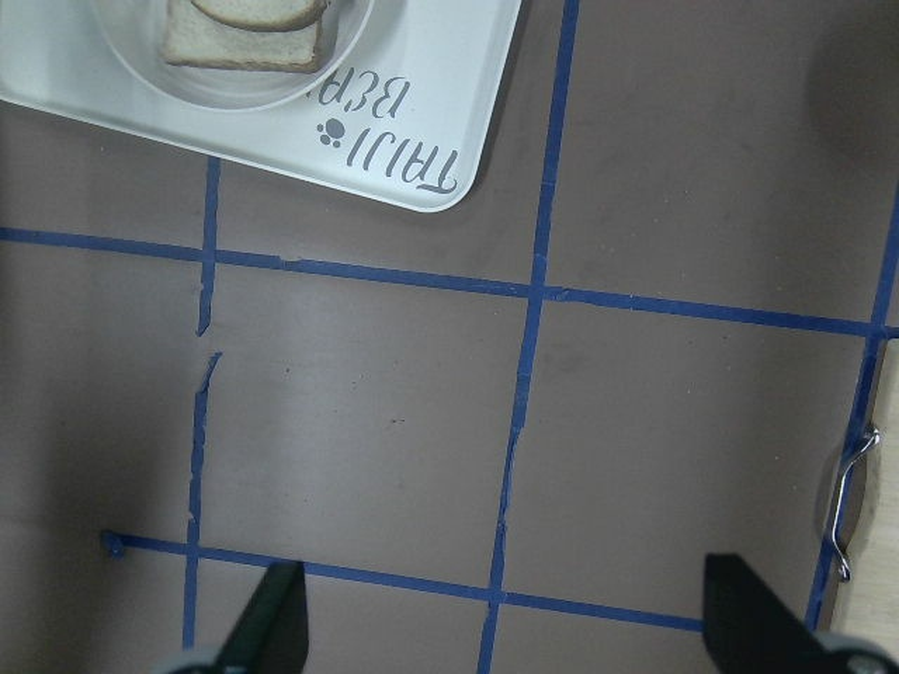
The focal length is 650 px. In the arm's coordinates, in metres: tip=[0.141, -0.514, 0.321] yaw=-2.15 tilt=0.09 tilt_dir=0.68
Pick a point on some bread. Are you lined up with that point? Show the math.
Bread: pixel (198, 41)
Going straight down, the gripper lands at: (508, 378)
Gap right in the picture ~ -0.209 m
Gap up in the picture ~ 0.241 m
Picture right, in the arm's axes = (cos(yaw), sin(yaw)) = (cos(-2.15), sin(-2.15)) = (-0.547, -0.837)
Picture up, in the arm's axes = (-sin(yaw), cos(yaw)) = (0.837, -0.547)
Move = gap right * picture right + gap up * picture up = -0.209 * (-0.547, -0.837) + 0.241 * (0.837, -0.547) = (0.316, 0.043) m
New position = tip + move = (0.141, -0.514) + (0.316, 0.043) = (0.457, -0.471) m
Distance to move = sqrt(0.316**2 + 0.043**2) = 0.319 m
Lined up (within 0.02 m)? 0.319 >= 0.02, so no
